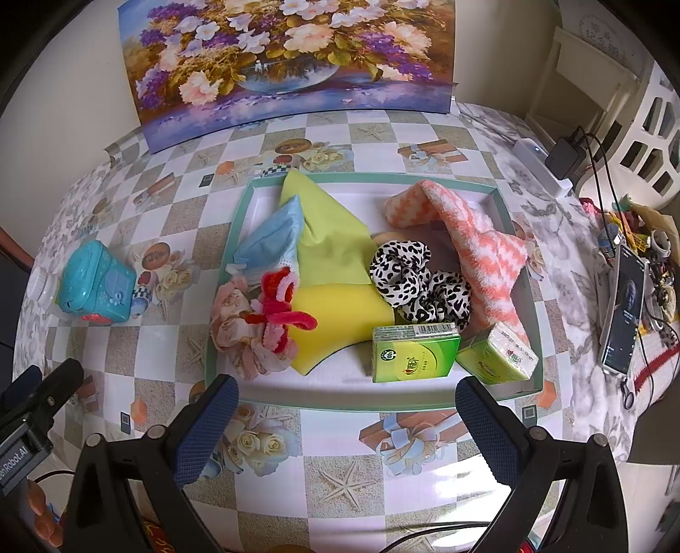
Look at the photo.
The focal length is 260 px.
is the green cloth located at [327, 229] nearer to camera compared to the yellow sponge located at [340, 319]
No
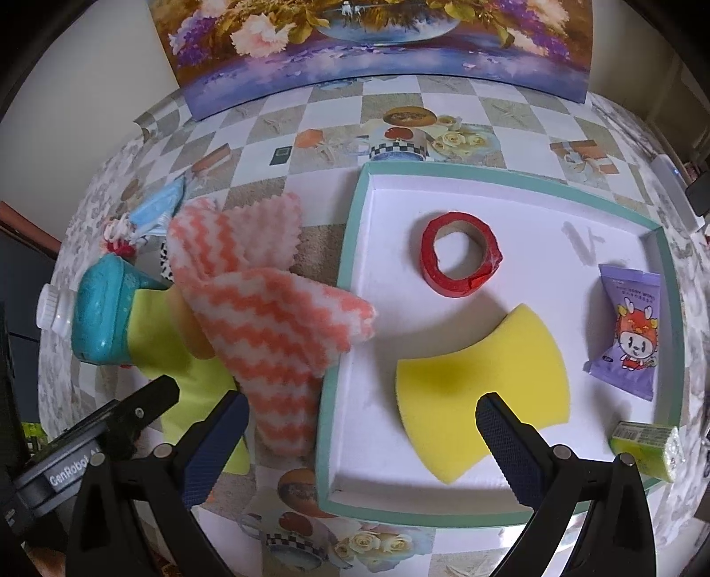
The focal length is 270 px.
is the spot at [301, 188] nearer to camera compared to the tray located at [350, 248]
No
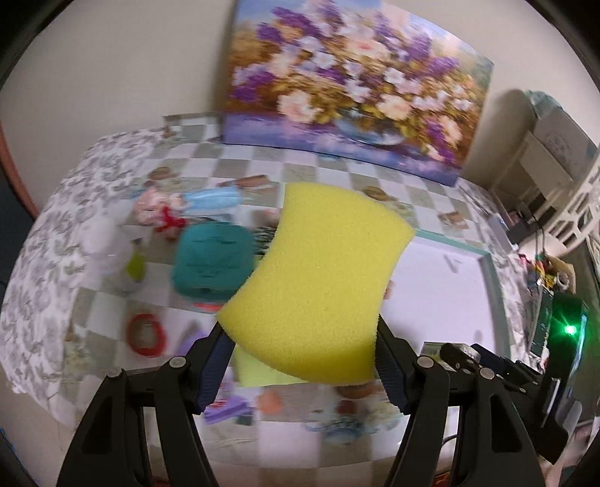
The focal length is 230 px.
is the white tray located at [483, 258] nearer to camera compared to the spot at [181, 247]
No
